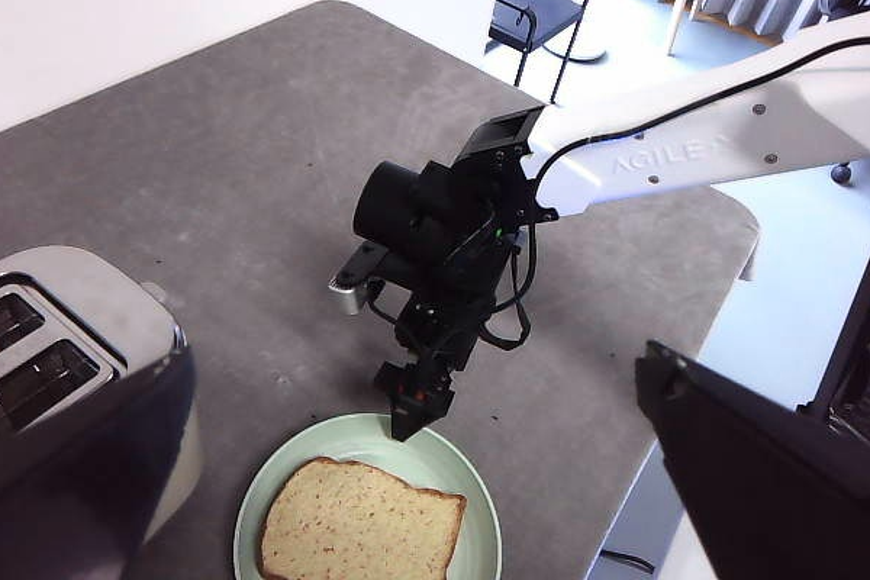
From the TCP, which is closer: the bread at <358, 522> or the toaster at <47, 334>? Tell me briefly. The toaster.
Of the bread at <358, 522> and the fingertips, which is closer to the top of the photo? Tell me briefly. The fingertips are nearer the top of the photo than the bread at <358, 522>.
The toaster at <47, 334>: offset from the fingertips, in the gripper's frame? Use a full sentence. Go 23.0 cm to the left, 13.0 cm down and 25.5 cm forward.
